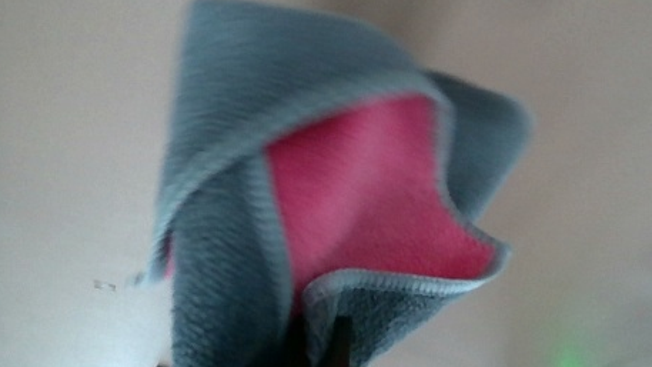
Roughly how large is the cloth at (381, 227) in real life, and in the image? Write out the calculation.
True size ≈ 12.9 cm
Edge pixels: (161, 187), (508, 251)
Apparent size = sqrt((508 - 161)^2 + (251 - 187)^2) = 353 px
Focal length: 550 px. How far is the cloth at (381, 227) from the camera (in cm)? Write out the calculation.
Depth = focal length * true size / apparent size = 550 * 12.9 / 353 = 20.1 cm
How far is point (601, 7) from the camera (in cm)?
38.4
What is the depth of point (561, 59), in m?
0.41
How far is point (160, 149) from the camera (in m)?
0.53
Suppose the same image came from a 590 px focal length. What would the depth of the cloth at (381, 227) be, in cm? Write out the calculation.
Depth = focal length * true size / apparent size = 590 * 12.9 / 353 = 21.6 cm
